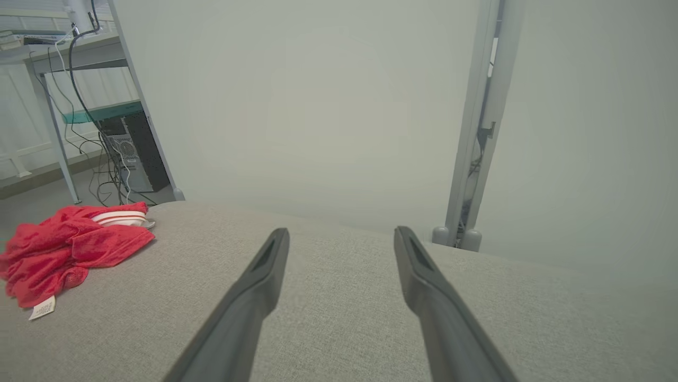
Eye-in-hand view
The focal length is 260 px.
i need the depth for the spot at (496, 156)
I need it in m. A rough figure will do.
About 0.55 m
i need the depth for the spot at (58, 313)
I need it in m. A rough figure will do.
About 0.30 m
i need the depth for the spot at (476, 107)
I need it in m. A rough figure will do.
About 0.53 m
i need the depth for the spot at (291, 272)
I need it in m. A rough figure will do.
About 0.34 m
i need the depth for the spot at (314, 105)
I need it in m. A rough figure will do.
About 0.66 m
i need the depth for the spot at (375, 306)
I need it in m. A rough figure will do.
About 0.29 m
Length of the straight line joining the spot at (496, 156) and the spot at (375, 306)? I need it in m. A rough figure will do.
About 0.46 m
